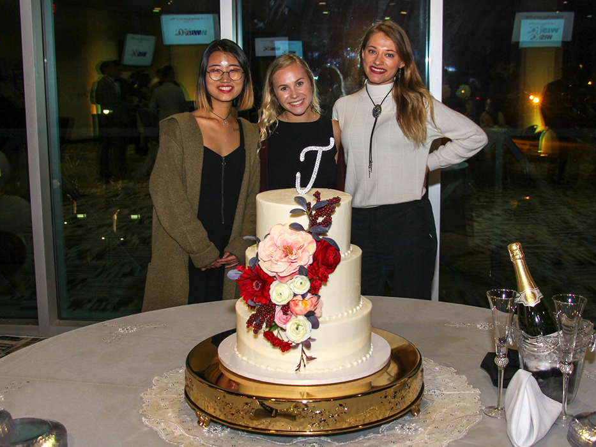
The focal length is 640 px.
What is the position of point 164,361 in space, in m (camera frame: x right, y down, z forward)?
(-0.35, 0.36, 1.67)

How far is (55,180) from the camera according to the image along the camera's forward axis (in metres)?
3.88

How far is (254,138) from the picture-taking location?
2715 millimetres

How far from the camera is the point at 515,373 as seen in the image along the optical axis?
54.3 inches

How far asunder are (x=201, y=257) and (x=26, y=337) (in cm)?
198

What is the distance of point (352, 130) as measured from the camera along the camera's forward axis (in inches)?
108

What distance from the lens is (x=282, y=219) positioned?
1395 millimetres

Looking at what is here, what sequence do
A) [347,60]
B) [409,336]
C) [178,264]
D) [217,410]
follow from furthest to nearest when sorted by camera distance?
1. [347,60]
2. [178,264]
3. [409,336]
4. [217,410]

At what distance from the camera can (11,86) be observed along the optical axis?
12.5ft

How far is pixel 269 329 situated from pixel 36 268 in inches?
119

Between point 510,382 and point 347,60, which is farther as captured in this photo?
point 347,60

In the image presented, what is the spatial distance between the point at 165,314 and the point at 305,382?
0.85m

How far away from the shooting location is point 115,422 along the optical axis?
4.40ft

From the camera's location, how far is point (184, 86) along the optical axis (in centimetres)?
383

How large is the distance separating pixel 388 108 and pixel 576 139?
5.06 feet

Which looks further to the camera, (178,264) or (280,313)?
(178,264)

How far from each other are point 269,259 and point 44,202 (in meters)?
2.95

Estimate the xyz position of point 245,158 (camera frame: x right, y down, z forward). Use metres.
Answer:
(-0.22, -0.27, 2.67)

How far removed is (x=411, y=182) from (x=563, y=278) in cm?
170

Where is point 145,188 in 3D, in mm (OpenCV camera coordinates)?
(-951, -217, 3988)

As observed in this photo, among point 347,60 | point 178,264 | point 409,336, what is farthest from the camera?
point 347,60

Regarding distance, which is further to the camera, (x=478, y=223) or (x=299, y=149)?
(x=478, y=223)

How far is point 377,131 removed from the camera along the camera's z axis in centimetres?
270
